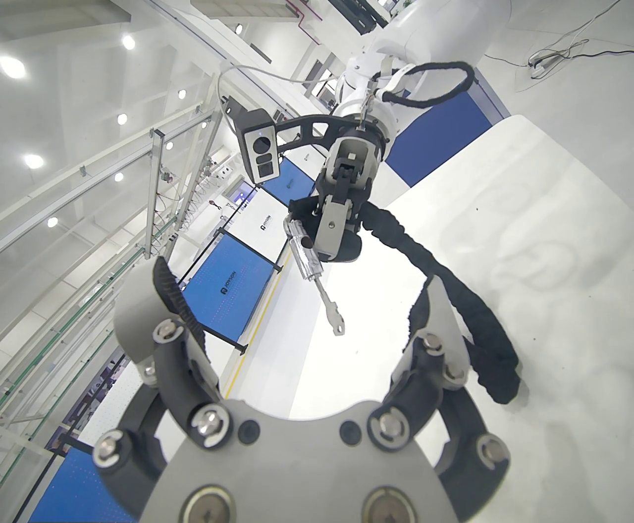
spatial distance the lock seen at (302, 248) to point (90, 260): 6.96 metres
the lock seen at (302, 248) depth from viewpoint: 0.19 metres
point (90, 260) depth from viewpoint: 5.18 metres
distant one of point (545, 306), point (89, 61): Point (89, 61)
camera depth of point (298, 5): 5.09 metres
